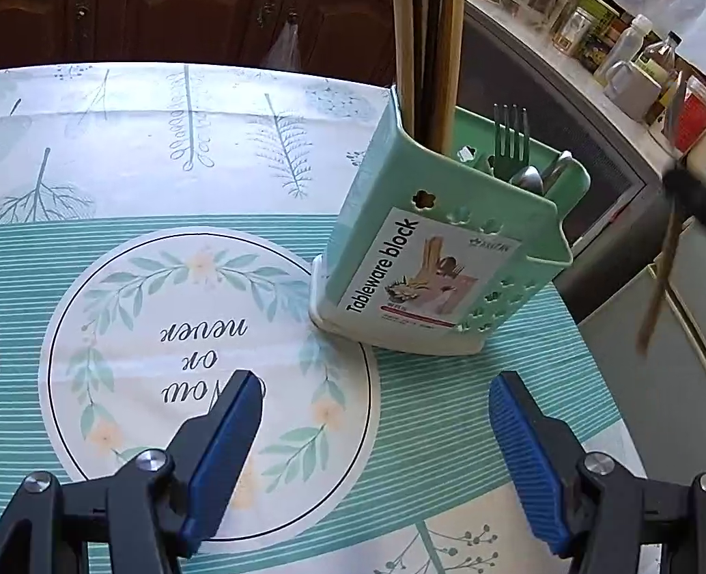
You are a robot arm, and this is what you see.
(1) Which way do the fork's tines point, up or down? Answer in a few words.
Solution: Tines pointing up
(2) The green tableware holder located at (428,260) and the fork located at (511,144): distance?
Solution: around 3.4 inches
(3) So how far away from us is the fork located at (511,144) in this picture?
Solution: around 8.6 inches
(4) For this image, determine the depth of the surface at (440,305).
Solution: around 9.4 inches
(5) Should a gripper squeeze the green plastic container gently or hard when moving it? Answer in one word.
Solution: Gently
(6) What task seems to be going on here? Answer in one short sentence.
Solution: Utensils seem to be being sorted into or taken out of a green holder on the table.
